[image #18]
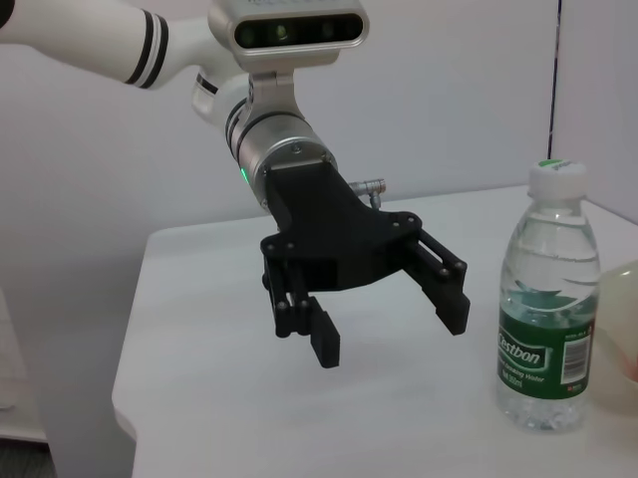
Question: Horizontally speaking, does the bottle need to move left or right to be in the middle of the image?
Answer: Left

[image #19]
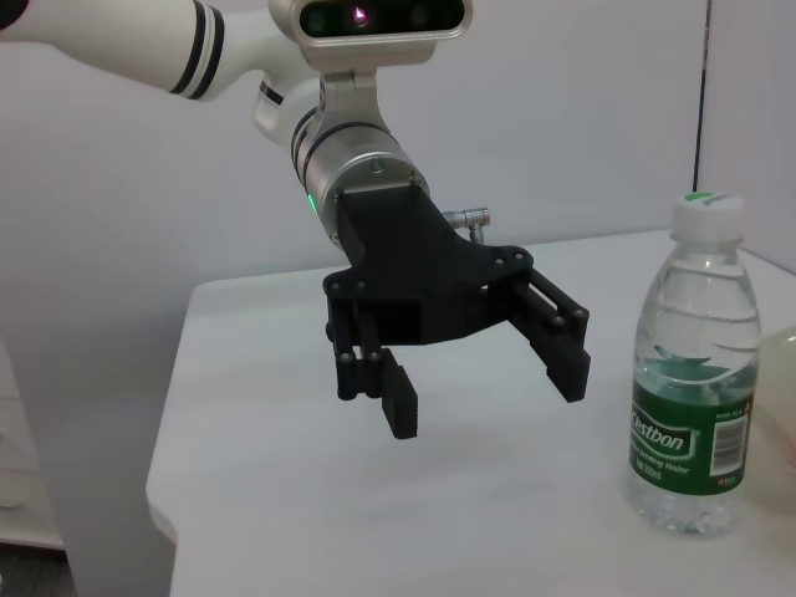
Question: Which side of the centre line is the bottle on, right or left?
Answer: Right

